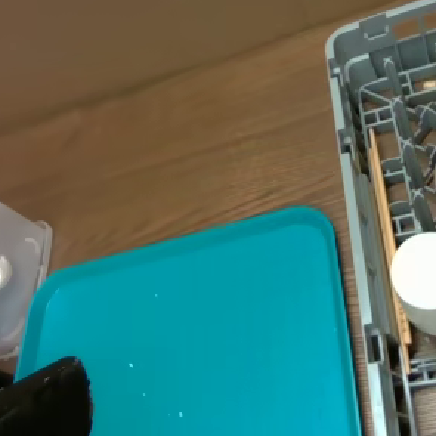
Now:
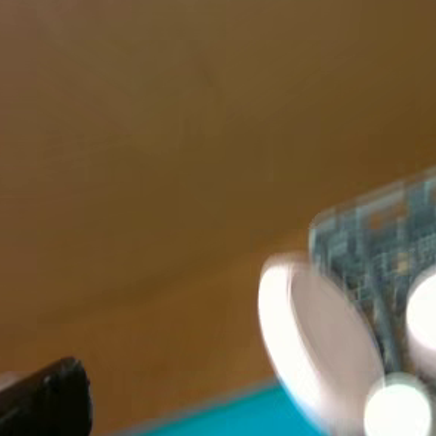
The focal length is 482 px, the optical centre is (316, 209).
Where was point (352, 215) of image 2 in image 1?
[380, 20]
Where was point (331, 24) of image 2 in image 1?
out of view
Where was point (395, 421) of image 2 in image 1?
[426, 271]
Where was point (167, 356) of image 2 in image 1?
[159, 168]
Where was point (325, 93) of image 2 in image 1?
out of view
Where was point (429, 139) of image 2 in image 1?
out of view
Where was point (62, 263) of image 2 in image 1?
[28, 55]
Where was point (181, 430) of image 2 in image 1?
[178, 246]
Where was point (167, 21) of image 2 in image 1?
out of view
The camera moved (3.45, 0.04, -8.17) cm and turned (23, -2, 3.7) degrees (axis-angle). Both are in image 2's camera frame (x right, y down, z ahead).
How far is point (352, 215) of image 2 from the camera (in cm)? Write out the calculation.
Match in image 1: (380, 20)
Lens distortion: small
With the camera's turn undone = (380, 20) rotated by (-23, 2, -3.7) degrees = (387, 218)
Parallax in x = 387 - 352 = 35 px
Pixels from centre = 387 - 316 = 71 px
Depth = (focal length * move right - pixels from centre * move ahead) / parallax = (482 * 3.45 - 71 * (-8.17)) / 35 = (1662.9 - (-580.07)) / 35 = 2242.97 / 35 = 64.1 cm
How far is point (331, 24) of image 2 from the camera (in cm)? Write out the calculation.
Match in image 1: out of view, so can't triangulate
Estimated depth ~ 62.4 cm
